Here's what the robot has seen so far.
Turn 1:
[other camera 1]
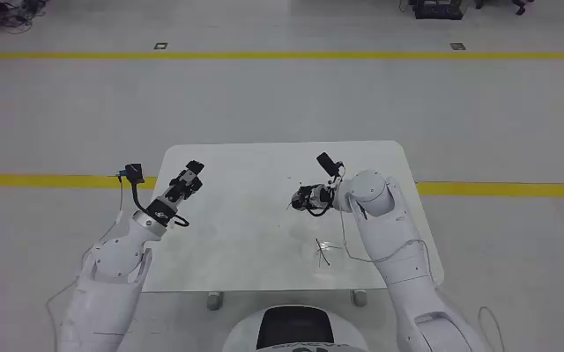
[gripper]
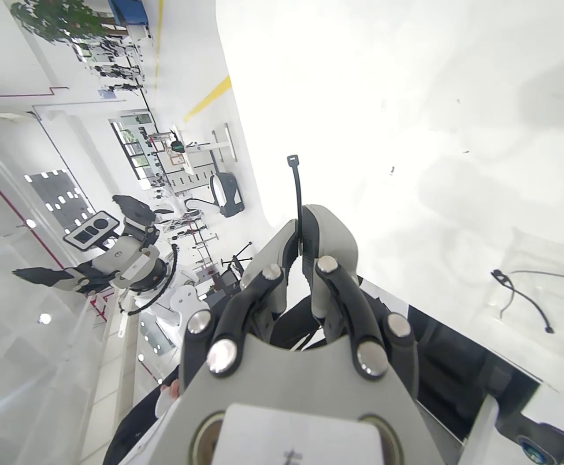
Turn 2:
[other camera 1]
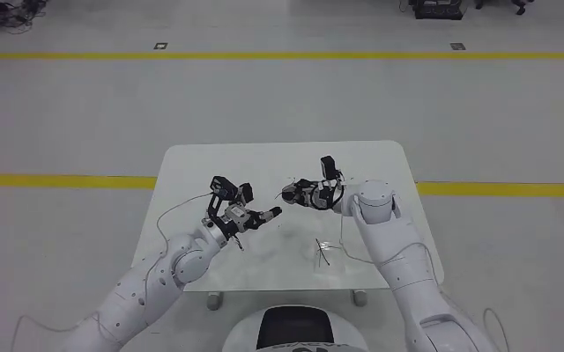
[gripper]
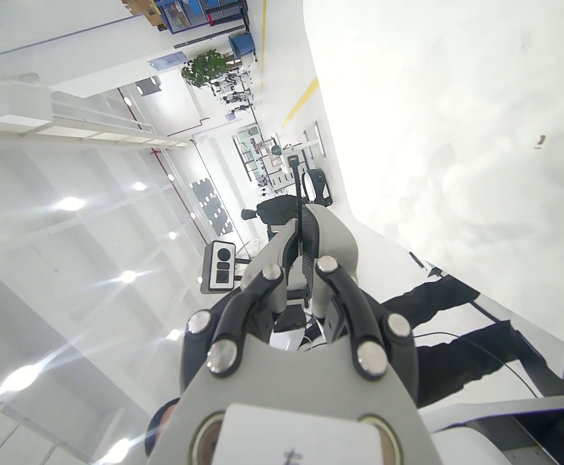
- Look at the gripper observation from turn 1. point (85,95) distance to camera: 4.48 m.
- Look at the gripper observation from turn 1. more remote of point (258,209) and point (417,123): Point (258,209).
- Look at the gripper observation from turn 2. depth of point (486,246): 0.25 m.
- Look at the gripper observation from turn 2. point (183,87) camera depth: 5.76 m.
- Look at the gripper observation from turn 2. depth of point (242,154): 6.25 m.
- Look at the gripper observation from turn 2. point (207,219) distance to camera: 6.35 m.
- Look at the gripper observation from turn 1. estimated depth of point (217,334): 0.06 m.
